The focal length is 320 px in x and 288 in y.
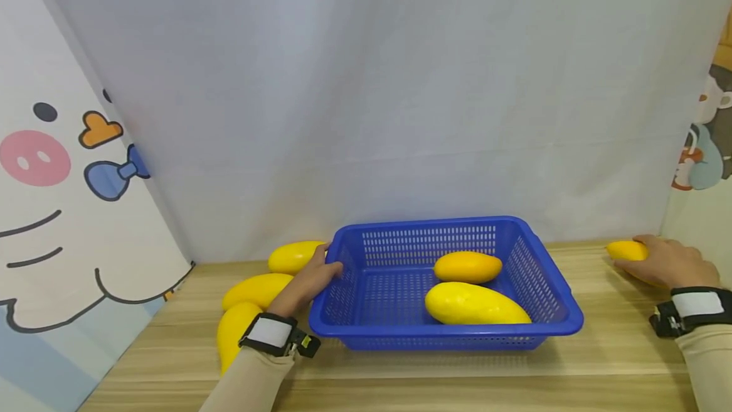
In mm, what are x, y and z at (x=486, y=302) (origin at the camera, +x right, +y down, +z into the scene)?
(179, 158, 469)

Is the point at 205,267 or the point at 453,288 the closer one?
the point at 453,288

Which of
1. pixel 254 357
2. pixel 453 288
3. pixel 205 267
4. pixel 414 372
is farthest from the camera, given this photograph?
pixel 205 267

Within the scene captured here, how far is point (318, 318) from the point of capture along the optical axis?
16.94 inches

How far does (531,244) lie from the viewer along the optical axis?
500 mm

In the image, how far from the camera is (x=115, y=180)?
570mm

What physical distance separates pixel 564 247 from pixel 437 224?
11.01 inches

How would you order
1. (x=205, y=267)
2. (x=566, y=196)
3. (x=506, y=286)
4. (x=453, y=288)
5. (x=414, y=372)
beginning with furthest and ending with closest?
1. (x=205, y=267)
2. (x=566, y=196)
3. (x=506, y=286)
4. (x=453, y=288)
5. (x=414, y=372)

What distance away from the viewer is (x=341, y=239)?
0.589m

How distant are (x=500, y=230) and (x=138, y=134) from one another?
0.716 metres

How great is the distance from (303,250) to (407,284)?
0.226m

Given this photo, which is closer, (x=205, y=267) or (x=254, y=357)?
(x=254, y=357)

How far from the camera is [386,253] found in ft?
2.092

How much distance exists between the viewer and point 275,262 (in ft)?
2.139

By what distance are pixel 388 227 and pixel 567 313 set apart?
32.6cm

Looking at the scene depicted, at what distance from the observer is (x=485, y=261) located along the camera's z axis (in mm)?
558

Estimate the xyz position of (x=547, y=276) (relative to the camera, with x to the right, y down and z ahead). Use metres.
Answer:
(0.257, 0.111, 0.447)

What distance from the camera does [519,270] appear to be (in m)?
0.533

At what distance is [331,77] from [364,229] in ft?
1.006

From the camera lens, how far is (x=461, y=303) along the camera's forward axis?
0.470m

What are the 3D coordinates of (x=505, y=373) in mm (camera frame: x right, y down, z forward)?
(191, 254, 429)

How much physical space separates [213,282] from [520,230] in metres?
0.630

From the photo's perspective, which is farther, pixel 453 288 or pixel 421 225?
pixel 421 225
